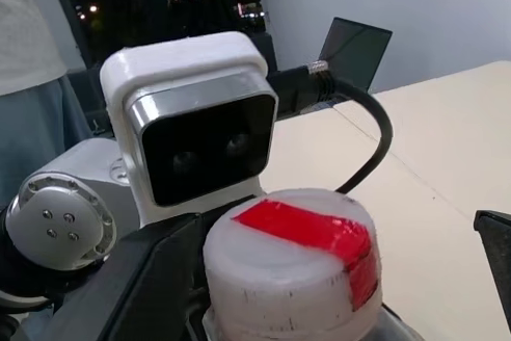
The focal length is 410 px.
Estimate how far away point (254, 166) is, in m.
0.137
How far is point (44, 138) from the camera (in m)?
0.761
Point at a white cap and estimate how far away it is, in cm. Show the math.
Location: (293, 255)
Edge pixels: (210, 291), (379, 265)
Apparent span = sqrt((379 - 210)**2 + (291 - 265)**2) = 171 px
Actual span ~ 3.3 cm
Distance = focal length * actual span / apparent span = 410 * 3.3 / 171 = 7.9 cm
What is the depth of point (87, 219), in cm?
19.6
